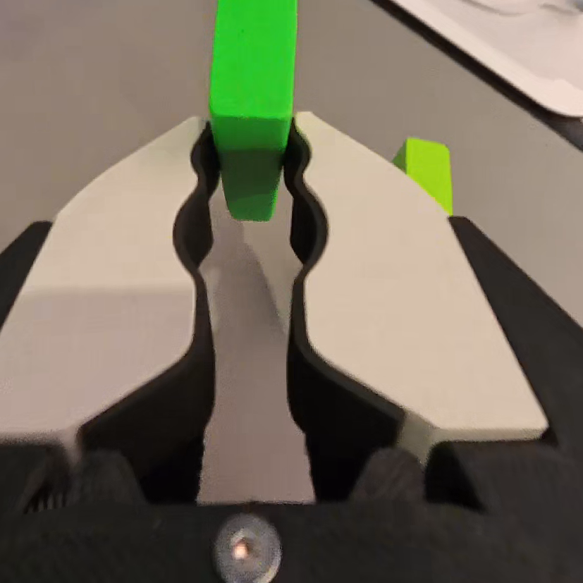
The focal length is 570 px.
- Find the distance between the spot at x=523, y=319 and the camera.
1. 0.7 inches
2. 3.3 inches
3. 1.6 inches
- 2
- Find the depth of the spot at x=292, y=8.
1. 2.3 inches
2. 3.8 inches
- 2
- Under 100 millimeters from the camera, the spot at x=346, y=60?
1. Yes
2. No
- 2
